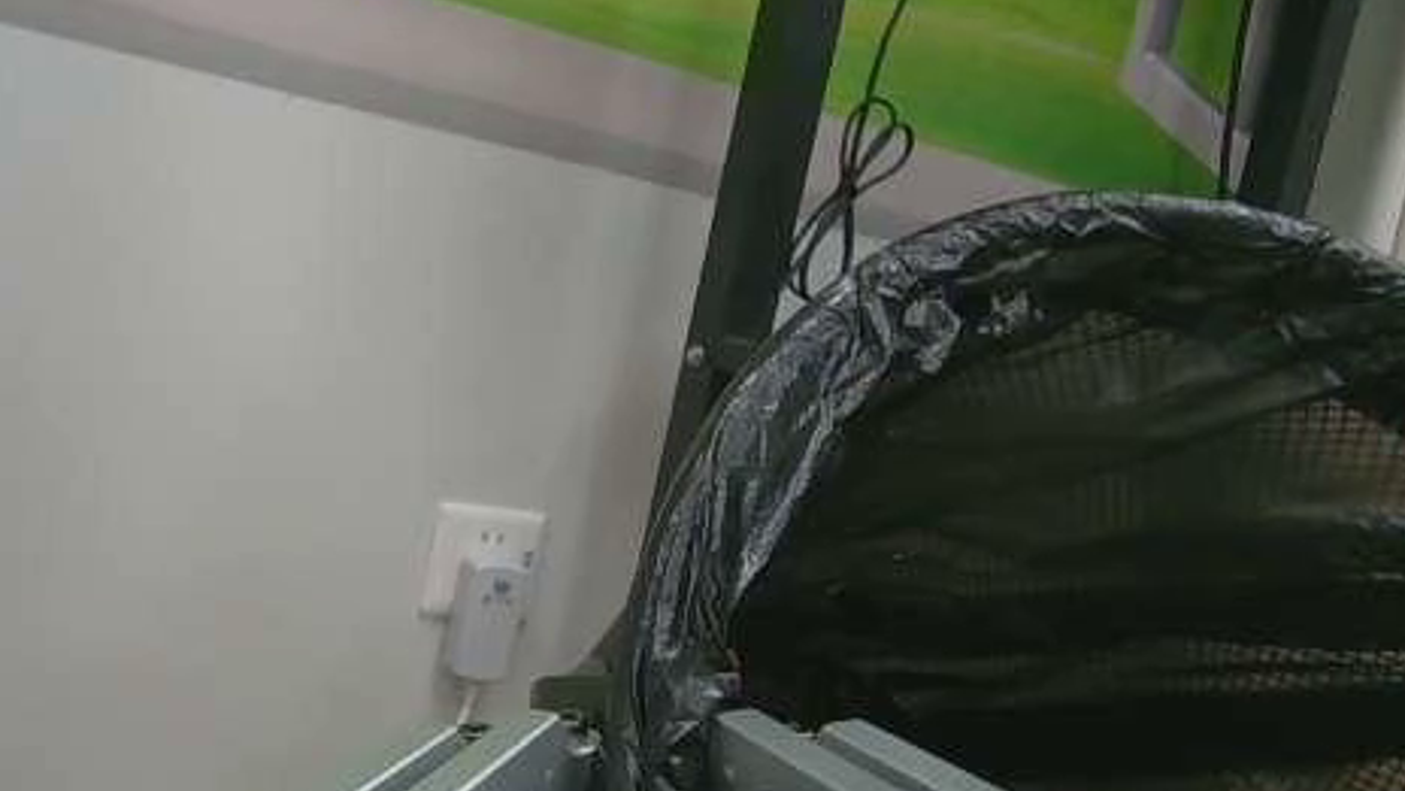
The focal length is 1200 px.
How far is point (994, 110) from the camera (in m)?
0.998
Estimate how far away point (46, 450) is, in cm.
74.6
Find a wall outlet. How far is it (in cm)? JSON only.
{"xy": [476, 534], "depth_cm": 86.7}
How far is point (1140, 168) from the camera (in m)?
1.067
